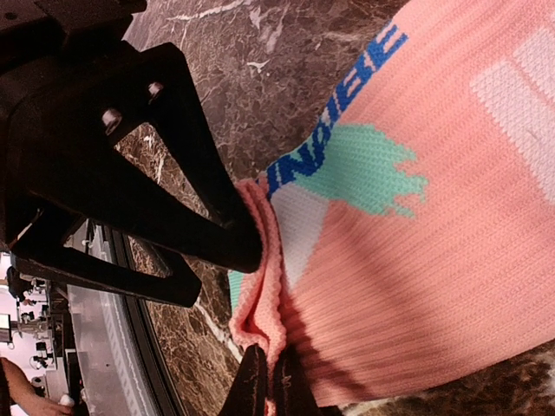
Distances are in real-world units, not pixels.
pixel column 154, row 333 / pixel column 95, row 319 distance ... 21.8 cm
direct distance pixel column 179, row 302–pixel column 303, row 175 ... 7.2 cm
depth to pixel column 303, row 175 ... 9.2 cm
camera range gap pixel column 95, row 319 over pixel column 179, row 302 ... 21.7 cm
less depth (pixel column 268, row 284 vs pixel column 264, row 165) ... Pixel column 268, row 284
